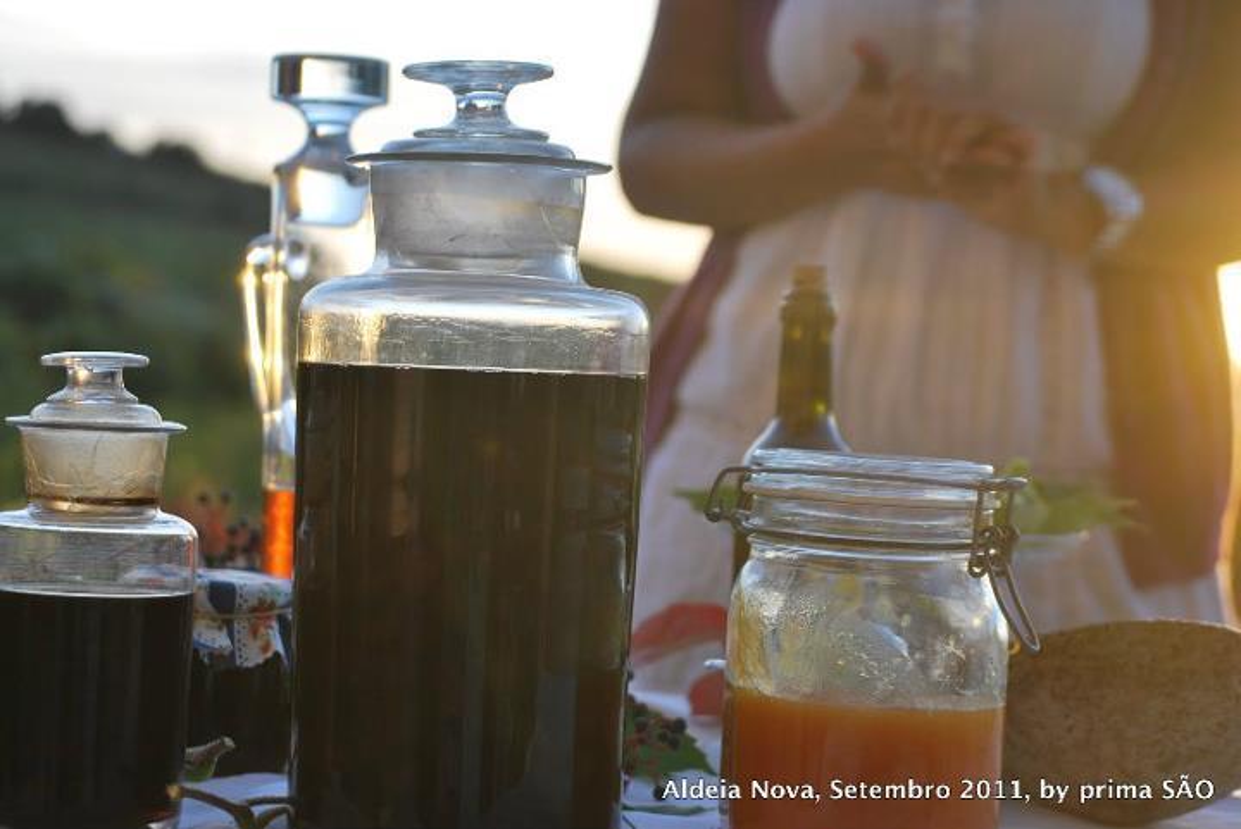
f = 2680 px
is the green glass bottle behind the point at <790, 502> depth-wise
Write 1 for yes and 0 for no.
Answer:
1
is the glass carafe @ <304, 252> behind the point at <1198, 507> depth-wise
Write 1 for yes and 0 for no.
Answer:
0
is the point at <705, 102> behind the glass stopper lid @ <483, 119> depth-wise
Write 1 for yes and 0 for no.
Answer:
1
